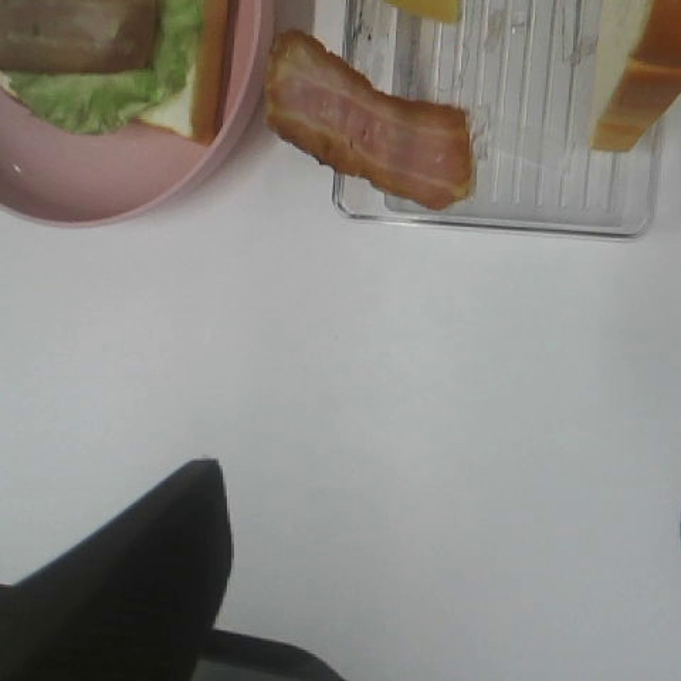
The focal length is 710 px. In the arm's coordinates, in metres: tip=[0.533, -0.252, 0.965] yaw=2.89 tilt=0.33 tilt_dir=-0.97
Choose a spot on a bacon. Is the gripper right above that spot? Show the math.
Bacon: at (409, 148)
Spot straight below the gripper: (550, 314)
Offset right in the picture: about -0.068 m
Offset up in the picture: about 0.076 m
Picture right, in the arm's axes = (cos(yaw), sin(yaw)) = (cos(2.89), sin(2.89)) = (-0.969, 0.249)
Picture up, in the arm's axes = (-sin(yaw), cos(yaw)) = (-0.249, -0.969)
Move = offset right * picture right + offset up * picture up = -0.068 * (-0.969, 0.249) + 0.076 * (-0.249, -0.969) = (0.047, -0.091) m
New position = tip + move = (0.533, -0.252) + (0.047, -0.091) = (0.580, -0.343) m
Length of the move = sqrt(0.047^2 + (-0.091)^2) = 0.102 m
Lined up (within 0.02 m)? 0.102 >= 0.02, so no
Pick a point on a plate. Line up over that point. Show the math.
Plate: at (53, 176)
Spot straight below the gripper: (550, 314)
Offset right in the picture: about -0.265 m
Offset up in the picture: about 0.063 m
Picture right, in the arm's axes = (cos(yaw), sin(yaw)) = (cos(2.89), sin(2.89)) = (-0.969, 0.249)
Picture up, in the arm's axes = (-sin(yaw), cos(yaw)) = (-0.249, -0.969)
Move = offset right * picture right + offset up * picture up = -0.265 * (-0.969, 0.249) + 0.063 * (-0.249, -0.969) = (0.241, -0.127) m
New position = tip + move = (0.533, -0.252) + (0.241, -0.127) = (0.774, -0.379) m
Length of the move = sqrt(0.241^2 + (-0.127)^2) = 0.272 m
Lined up before moving (within 0.02 m)? 0.272 >= 0.02, so no
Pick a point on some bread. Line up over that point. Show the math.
Bread: at (656, 41)
Spot straight below the gripper: (550, 314)
Offset right in the picture: about 0.035 m
Offset up in the picture: about 0.098 m
Picture right, in the arm's axes = (cos(yaw), sin(yaw)) = (cos(2.89), sin(2.89)) = (-0.969, 0.249)
Picture up, in the arm's axes = (-sin(yaw), cos(yaw)) = (-0.249, -0.969)
Move = offset right * picture right + offset up * picture up = 0.035 * (-0.969, 0.249) + 0.098 * (-0.249, -0.969) = (-0.058, -0.086) m
New position = tip + move = (0.533, -0.252) + (-0.058, -0.086) = (0.475, -0.338) m
Length of the move = sqrt((-0.058)^2 + (-0.086)^2) = 0.104 m
Lined up before moving (within 0.02 m)? 0.104 >= 0.02, so no
